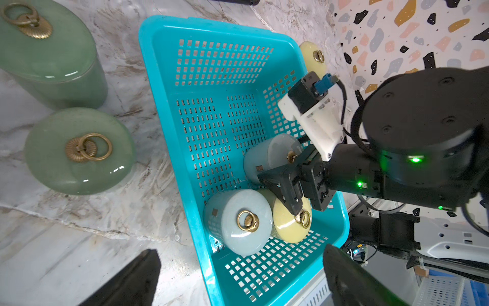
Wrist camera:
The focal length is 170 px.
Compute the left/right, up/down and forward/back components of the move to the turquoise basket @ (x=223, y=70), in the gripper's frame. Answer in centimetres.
Left: 3.2 centimetres, then up: 8.1 centimetres, then forward: 26.0 centimetres
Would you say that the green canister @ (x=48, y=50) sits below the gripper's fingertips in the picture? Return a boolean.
False
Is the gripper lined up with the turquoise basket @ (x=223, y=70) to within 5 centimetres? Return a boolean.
False
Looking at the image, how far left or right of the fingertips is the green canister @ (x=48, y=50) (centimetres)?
Left: 17.2 centimetres
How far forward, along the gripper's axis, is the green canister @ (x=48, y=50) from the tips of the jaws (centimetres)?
11.5 centimetres
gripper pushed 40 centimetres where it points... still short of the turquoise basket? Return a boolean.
False
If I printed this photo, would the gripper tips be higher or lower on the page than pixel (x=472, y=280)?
Higher
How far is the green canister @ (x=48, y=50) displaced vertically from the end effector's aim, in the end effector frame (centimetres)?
Up: 10.0 centimetres
